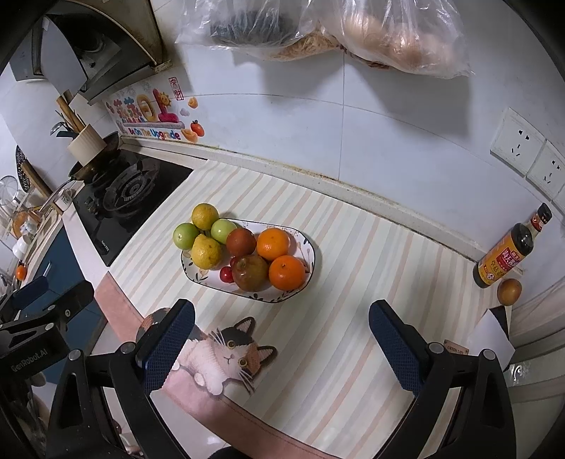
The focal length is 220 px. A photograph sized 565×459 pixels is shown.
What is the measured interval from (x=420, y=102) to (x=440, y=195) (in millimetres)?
184

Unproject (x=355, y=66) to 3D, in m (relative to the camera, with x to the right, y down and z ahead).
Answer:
(0.112, -0.260, 0.237)

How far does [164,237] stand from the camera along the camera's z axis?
49.1 cm

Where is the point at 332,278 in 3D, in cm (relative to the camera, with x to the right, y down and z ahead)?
(9.5, 7.0, 39.2)

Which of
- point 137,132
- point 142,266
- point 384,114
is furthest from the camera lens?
point 137,132

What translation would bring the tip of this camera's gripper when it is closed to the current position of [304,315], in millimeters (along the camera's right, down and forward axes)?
(40, 93, 232)

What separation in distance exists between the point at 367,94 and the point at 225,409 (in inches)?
22.19

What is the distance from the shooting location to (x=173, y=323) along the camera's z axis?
8.6 cm

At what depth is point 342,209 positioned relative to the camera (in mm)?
474

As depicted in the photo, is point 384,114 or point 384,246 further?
point 384,246

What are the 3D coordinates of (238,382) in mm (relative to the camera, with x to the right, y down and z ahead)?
(-72, 239, 307)

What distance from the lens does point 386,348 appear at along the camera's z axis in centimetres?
8.8

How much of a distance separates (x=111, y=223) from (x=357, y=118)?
0.73 metres

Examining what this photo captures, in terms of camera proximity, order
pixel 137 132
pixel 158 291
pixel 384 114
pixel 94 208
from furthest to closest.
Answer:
pixel 137 132, pixel 94 208, pixel 158 291, pixel 384 114

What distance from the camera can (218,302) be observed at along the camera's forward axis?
0.39 m

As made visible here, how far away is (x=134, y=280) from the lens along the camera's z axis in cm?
43.6

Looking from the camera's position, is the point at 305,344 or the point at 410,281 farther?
the point at 410,281

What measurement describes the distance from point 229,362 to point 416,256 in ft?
1.36

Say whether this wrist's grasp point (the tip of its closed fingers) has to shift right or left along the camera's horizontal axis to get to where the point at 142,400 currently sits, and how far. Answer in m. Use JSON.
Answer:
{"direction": "left", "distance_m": 0.043}

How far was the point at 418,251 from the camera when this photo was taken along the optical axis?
0.39 meters

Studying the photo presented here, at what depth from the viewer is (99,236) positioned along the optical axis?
0.53 m

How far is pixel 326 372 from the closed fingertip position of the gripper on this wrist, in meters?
0.26

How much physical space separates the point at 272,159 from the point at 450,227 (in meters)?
0.45

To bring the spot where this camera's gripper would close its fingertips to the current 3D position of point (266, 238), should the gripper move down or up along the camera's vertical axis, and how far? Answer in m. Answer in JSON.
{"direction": "up", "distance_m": 0.040}

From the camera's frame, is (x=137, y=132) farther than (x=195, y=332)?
Yes

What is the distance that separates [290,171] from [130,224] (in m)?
0.48

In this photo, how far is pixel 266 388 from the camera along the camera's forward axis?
0.30 m
